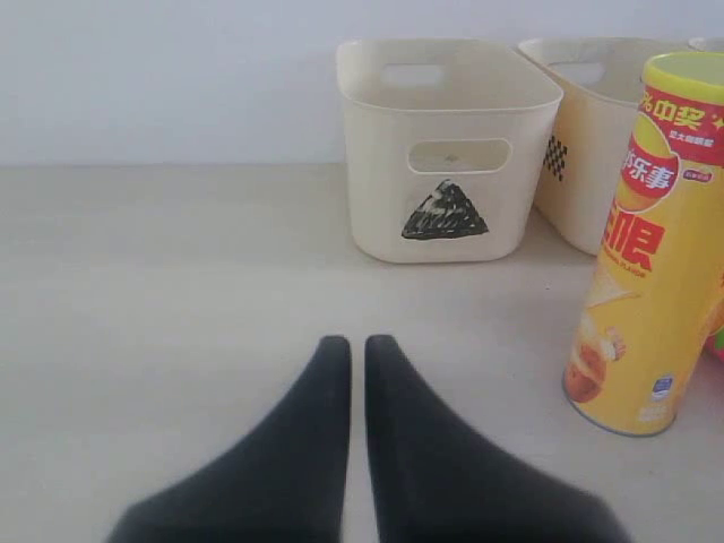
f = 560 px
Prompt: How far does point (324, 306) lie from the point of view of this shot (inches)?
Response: 17.5 in

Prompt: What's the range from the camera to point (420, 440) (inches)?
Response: 2.9 in

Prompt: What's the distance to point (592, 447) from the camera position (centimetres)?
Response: 33.4 cm

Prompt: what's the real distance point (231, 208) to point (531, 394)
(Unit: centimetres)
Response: 35.8 cm

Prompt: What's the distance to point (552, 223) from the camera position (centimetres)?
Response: 54.9 cm

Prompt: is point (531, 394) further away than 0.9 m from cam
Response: No

